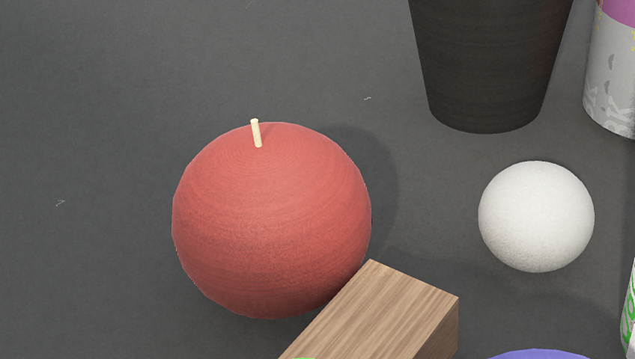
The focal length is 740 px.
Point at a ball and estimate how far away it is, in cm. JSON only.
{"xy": [536, 216], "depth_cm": 26.4}
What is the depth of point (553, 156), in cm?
34.7
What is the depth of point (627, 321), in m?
0.246
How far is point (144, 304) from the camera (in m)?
0.299
